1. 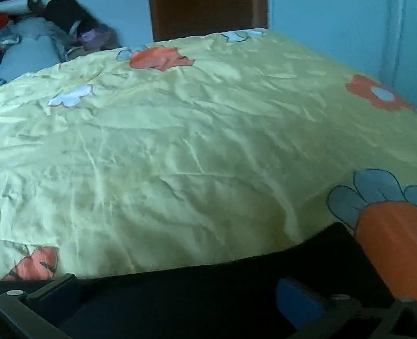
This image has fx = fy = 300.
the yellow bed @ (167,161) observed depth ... 24 cm.
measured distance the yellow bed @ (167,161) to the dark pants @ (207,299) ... 12 cm.
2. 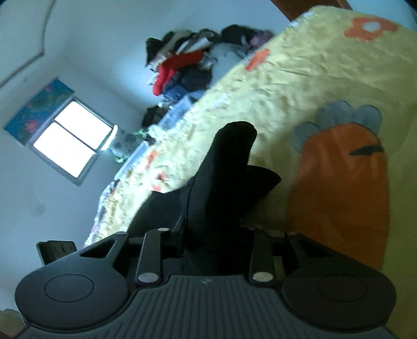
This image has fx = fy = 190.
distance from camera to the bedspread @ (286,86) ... 27 cm.
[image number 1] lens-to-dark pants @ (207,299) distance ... 14 cm.
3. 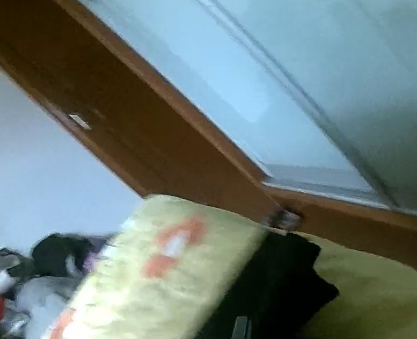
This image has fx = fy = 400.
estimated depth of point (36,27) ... 231 cm.
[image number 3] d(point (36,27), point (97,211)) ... 126 cm.
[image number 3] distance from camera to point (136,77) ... 251 cm.
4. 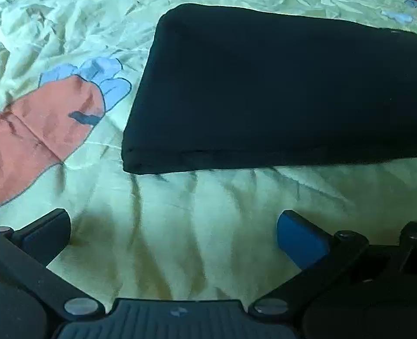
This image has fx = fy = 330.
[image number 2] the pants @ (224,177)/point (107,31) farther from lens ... Point (107,31).
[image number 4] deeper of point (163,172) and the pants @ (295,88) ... The pants @ (295,88).
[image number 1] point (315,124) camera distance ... 28 cm.
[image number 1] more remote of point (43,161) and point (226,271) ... Point (43,161).
